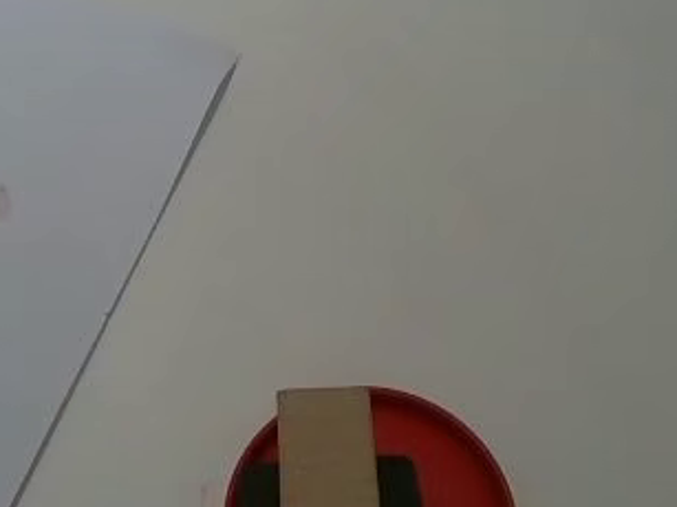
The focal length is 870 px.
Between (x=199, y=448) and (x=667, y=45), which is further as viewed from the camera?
(x=667, y=45)

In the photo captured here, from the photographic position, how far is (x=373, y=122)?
0.273m

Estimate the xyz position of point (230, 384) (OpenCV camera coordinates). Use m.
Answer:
(-0.028, 0.034, 0.221)

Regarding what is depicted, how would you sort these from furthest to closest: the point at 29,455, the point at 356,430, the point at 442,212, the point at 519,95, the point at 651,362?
the point at 519,95 > the point at 442,212 > the point at 651,362 > the point at 29,455 > the point at 356,430

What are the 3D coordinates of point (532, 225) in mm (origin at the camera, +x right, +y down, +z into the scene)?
(56, -8, 257)

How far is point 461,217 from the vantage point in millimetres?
256

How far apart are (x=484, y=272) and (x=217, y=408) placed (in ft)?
0.277

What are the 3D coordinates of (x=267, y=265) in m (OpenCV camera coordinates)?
(-0.020, 0.003, 0.242)

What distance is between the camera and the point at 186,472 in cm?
20.7

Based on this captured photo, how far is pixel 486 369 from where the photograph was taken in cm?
23.0

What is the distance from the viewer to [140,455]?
20.9 cm

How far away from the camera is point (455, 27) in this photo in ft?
0.976

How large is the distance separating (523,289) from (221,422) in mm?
91

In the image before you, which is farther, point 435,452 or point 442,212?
point 442,212

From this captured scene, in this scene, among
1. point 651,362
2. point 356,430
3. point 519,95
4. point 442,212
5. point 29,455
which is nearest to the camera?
point 356,430

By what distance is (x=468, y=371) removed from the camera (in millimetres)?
229

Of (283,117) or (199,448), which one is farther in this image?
(283,117)

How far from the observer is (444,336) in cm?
23.4

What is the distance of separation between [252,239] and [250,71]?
0.212ft

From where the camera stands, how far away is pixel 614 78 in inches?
11.41

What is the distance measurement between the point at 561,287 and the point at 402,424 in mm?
66

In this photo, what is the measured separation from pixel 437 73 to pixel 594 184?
2.44 inches

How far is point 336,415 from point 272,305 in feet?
0.245
